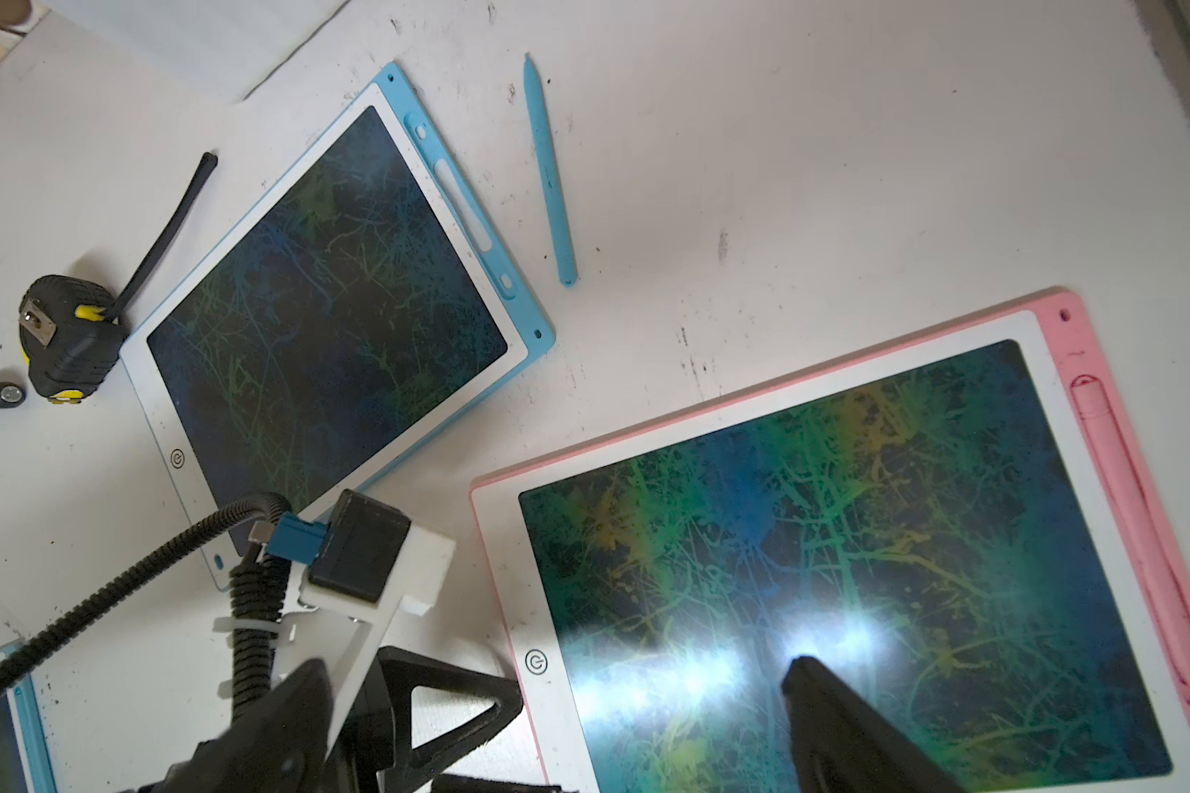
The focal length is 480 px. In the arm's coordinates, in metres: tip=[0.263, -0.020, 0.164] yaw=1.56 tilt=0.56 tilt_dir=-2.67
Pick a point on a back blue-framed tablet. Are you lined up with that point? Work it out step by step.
Back blue-framed tablet: at (349, 321)
Where the gripper would land: (630, 539)
Error right in the picture ≈ -0.167 m
Error up in the picture ≈ 0.113 m
Picture right, in the arm's axes = (cos(yaw), sin(yaw)) = (cos(1.56), sin(1.56)) = (0.011, 1.000)
Picture up, in the arm's axes = (-sin(yaw), cos(yaw)) = (-1.000, 0.011)
Move = error right × picture right + error up × picture up = -0.167 × (0.011, 1.000) + 0.113 × (-1.000, 0.011) = (-0.115, -0.166) m
New position = tip + move = (0.263, -0.020) + (-0.115, -0.166) = (0.148, -0.186) m
Length of the move = √((-0.115)² + (-0.166)²) = 0.202 m
Lined up (within 0.02 m)? 0.202 ≥ 0.02, so no
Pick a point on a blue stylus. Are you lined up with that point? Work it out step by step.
Blue stylus: at (553, 197)
Where the gripper would land: (630, 539)
Error right in the picture ≈ -0.039 m
Error up in the picture ≈ 0.166 m
Picture right, in the arm's axes = (cos(yaw), sin(yaw)) = (cos(1.56), sin(1.56)) = (0.011, 1.000)
Picture up, in the arm's axes = (-sin(yaw), cos(yaw)) = (-1.000, 0.011)
Move = error right × picture right + error up × picture up = -0.039 × (0.011, 1.000) + 0.166 × (-1.000, 0.011) = (-0.166, -0.037) m
New position = tip + move = (0.263, -0.020) + (-0.166, -0.037) = (0.097, -0.057) m
Length of the move = √((-0.166)² + (-0.037)²) = 0.170 m
Lined up (within 0.02 m)? 0.170 ≥ 0.02, so no
